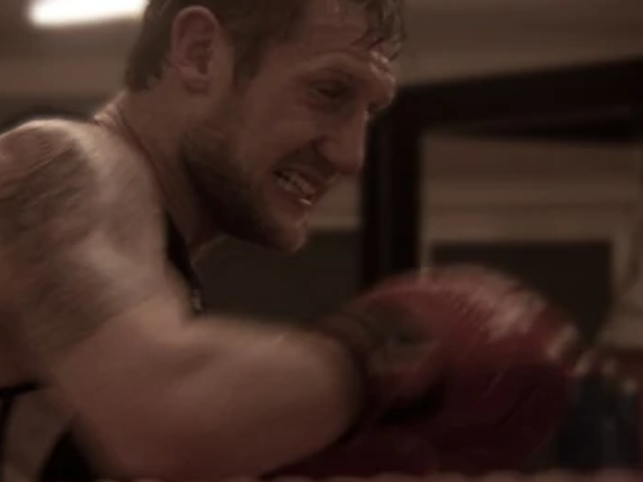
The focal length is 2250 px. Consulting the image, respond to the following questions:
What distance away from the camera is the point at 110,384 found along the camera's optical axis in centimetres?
123

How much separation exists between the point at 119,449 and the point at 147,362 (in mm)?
52

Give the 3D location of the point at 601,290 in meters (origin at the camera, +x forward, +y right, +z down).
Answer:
(5.80, 0.72, 0.13)

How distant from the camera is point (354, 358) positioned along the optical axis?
1.28 meters

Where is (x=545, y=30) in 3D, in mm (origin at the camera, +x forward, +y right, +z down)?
(5413, 537, -504)

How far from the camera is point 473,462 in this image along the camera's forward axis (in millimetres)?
1461

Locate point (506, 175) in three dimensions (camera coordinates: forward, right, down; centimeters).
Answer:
(576, 47, -17)

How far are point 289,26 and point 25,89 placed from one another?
4.34m

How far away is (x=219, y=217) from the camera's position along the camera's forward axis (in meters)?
1.51

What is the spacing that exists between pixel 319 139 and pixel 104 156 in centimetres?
18

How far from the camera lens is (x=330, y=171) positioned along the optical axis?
150 cm

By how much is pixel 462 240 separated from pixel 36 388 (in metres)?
4.48

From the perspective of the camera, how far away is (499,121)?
13.7 feet

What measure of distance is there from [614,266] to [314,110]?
4350 mm

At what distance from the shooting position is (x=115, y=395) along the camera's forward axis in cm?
123

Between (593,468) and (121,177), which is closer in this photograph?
(121,177)

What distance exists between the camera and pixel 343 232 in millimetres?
5869

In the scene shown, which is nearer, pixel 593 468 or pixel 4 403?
pixel 4 403

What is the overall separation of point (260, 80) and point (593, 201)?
434cm

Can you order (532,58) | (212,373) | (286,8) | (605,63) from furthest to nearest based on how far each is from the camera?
(532,58) > (605,63) > (286,8) > (212,373)

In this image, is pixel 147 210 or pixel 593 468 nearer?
pixel 147 210

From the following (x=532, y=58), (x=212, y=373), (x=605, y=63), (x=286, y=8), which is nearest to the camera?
(x=212, y=373)

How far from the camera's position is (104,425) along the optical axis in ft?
4.03
